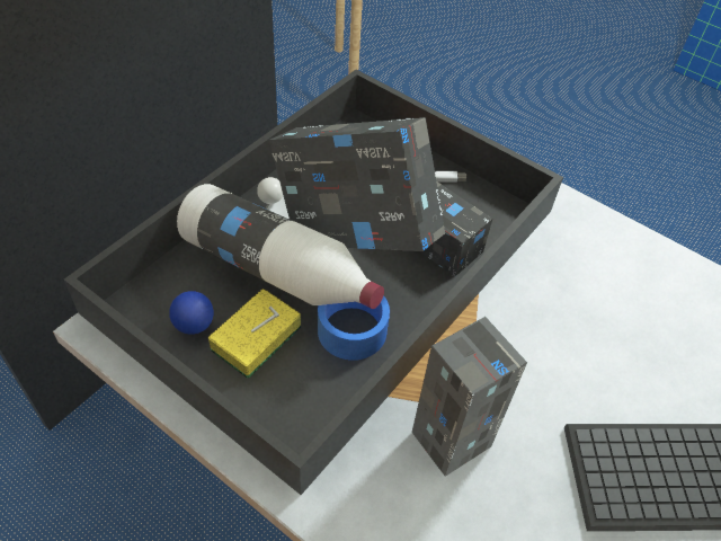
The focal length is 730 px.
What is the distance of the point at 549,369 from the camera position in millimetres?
971

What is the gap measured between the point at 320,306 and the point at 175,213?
0.837 feet

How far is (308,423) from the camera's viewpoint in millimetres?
901

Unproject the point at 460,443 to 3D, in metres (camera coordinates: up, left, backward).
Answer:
(-0.191, -0.110, -0.807)

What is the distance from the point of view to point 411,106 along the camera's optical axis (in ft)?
3.925

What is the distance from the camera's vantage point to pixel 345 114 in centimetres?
127.1

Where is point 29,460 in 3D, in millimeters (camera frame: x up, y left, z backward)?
(-388, 675, -1490)

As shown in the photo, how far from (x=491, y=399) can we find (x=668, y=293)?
0.446 metres

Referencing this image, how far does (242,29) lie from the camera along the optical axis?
1.370 meters

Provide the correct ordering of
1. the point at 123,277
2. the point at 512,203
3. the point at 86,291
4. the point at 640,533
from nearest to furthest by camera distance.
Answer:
the point at 640,533, the point at 86,291, the point at 123,277, the point at 512,203

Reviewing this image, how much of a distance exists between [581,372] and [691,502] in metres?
0.202

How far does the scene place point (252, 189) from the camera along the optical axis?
115.0 centimetres

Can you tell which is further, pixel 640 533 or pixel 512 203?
pixel 512 203

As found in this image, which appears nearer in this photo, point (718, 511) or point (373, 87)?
point (718, 511)

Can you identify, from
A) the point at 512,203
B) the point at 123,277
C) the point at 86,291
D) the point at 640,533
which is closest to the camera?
the point at 640,533

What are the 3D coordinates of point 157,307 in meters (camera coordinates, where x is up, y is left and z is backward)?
(-0.050, 0.279, -0.999)

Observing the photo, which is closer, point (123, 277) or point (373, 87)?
point (123, 277)

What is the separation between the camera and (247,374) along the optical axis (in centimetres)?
92.9

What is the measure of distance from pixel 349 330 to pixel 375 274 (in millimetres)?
106

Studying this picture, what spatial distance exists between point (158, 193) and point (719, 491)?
3.512 feet

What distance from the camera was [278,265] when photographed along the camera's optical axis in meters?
0.917

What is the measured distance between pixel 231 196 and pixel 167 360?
25.3cm

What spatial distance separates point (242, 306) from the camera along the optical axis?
1.008 metres
